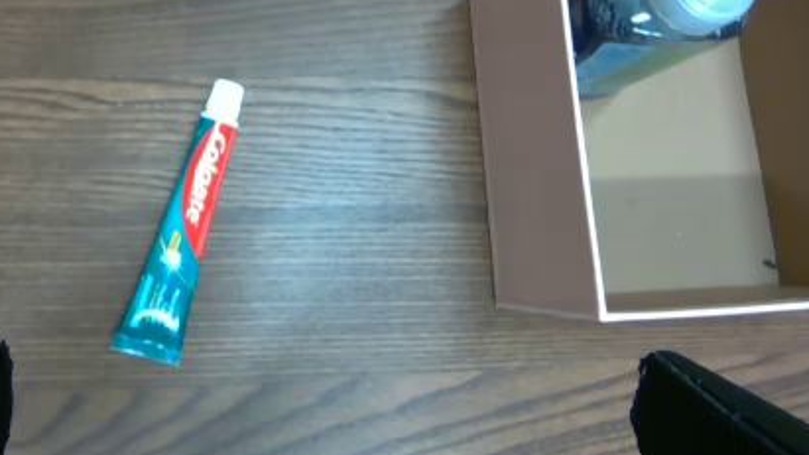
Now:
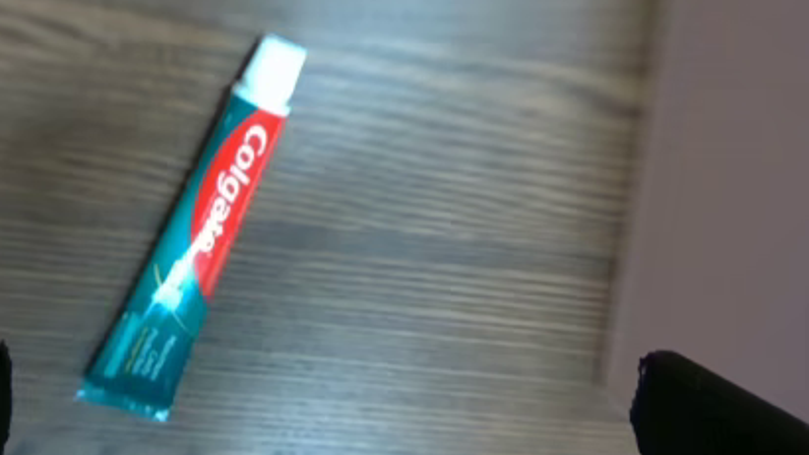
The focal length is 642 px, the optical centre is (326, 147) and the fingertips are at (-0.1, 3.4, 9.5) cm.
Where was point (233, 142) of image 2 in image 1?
[204, 145]
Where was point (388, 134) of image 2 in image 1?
[308, 139]
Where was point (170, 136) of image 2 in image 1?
[163, 158]
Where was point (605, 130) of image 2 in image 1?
[455, 119]
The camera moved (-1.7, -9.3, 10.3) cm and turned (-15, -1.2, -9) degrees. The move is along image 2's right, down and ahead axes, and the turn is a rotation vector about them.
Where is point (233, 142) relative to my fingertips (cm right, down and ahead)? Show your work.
Same point in image 1: (204, 145)
Lens distortion: small
With the camera's turn undone = (204, 145) rotated by (15, 1.2, 9) degrees = (229, -45)
Shift in y = -45 - 142 = -187 px
Pixels from centre = -45 - 147 = -192 px
Depth = (focal length * move down - pixels from centre * move ahead) / shift = (642 * (-9.3) - (-192) * 10.3) / (-187) = (-5970.6 - (-1977.6)) / (-187) = -3993 / (-187) = 21.4 cm
Right of the camera = (x - centre x) * depth / focal length = (233 - 326) * 21.4 / 642 = -3.1 cm
Down from the camera = (y - centre y) * depth / focal length = (142 - 147) * 21.4 / 642 = -0.2 cm
From the fingertips = (right, down, depth) - fingertips = (-3.1, -0.2, 21.4) - (-0.1, 3.4, 9.5) = (-3.0, -3.6, 11.9) cm
If I closed now, would that point be between the fingertips? no
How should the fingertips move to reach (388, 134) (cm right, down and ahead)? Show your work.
Same point in image 1: (308, 139)
Lens distortion: small
With the camera's turn undone = (308, 139) rotated by (15, 1.2, 9) degrees = (336, -35)
Shift in y = -35 - 134 = -169 px
Pixels from centre = -35 - 147 = -182 px
Depth = (focal length * move down - pixels from centre * move ahead) / shift = (642 * (-9.3) - (-182) * 10.3) / (-169) = (-5970.6 - (-1874.6)) / (-169) = -4096 / (-169) = 24.2 cm
Right of the camera = (x - centre x) * depth / focal length = (388 - 326) * 24.2 / 642 = 2.3 cm
Down from the camera = (y - centre y) * depth / focal length = (134 - 147) * 24.2 / 642 = -0.5 cm
From the fingertips = (right, down, depth) - fingertips = (2.3, -0.5, 24.2) - (-0.1, 3.4, 9.5) = (2.4, -3.9, 14.7) cm
If I closed now, would that point be between the fingertips? no
